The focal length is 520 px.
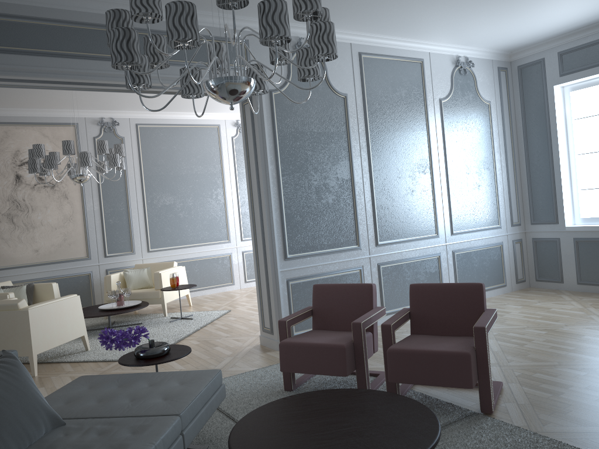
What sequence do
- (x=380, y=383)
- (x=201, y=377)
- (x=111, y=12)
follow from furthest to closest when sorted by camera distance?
(x=380, y=383) → (x=201, y=377) → (x=111, y=12)

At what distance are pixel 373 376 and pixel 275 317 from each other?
1.15 meters

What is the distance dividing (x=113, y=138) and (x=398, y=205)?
425cm

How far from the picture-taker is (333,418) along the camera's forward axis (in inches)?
88.8

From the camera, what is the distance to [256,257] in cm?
450

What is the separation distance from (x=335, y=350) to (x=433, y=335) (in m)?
0.62

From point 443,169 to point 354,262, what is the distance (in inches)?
59.0

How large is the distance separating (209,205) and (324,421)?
5958mm

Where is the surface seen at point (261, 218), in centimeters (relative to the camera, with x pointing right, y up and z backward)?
(-32, -3, -437)

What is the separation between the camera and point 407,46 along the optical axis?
17.1 ft

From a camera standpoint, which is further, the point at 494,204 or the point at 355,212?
the point at 494,204

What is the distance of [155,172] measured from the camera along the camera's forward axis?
7.50 metres

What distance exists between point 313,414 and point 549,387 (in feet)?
5.09

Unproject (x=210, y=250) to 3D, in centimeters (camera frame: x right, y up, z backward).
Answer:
(-135, -53, -788)

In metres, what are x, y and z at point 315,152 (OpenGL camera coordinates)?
(0.14, 0.55, -4.57)

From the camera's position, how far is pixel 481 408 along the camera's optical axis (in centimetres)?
271

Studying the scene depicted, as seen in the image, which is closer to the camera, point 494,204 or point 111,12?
point 111,12

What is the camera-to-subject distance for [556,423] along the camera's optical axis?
254 cm

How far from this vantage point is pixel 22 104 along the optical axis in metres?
6.34

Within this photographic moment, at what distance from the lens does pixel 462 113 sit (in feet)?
18.4

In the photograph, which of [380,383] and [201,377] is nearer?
[201,377]

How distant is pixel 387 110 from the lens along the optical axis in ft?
16.5

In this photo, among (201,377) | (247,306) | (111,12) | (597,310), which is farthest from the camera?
(247,306)
